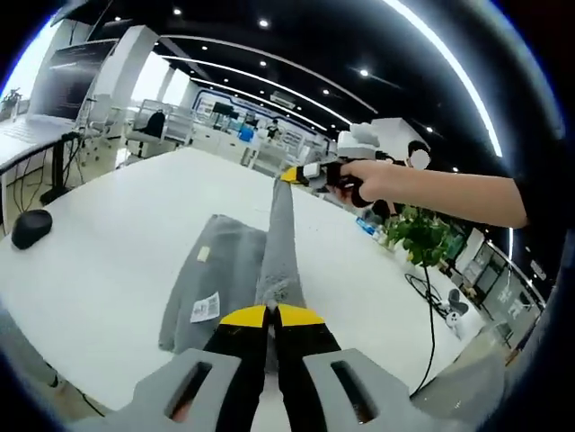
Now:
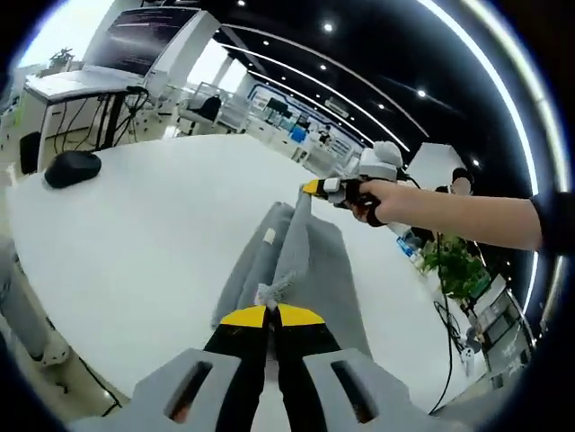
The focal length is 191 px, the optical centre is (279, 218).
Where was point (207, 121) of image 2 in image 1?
[154, 138]
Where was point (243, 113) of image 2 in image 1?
[189, 124]
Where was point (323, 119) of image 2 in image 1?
[271, 113]
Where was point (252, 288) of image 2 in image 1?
[189, 308]
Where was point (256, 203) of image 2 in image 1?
[193, 223]
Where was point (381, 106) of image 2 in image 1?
[326, 92]
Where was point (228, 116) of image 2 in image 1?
[174, 129]
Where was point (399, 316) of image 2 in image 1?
[359, 302]
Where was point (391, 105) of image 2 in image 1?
[336, 89]
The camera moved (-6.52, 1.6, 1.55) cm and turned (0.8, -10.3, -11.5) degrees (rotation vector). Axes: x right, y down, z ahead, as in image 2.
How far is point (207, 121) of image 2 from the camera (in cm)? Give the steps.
Same point in image 1: (154, 138)
Lens distortion: too large to triangulate
Depth ≈ 216.4 cm
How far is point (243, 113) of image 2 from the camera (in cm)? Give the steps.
Same point in image 1: (189, 124)
Lens distortion: too large to triangulate
Depth ≈ 252.9 cm
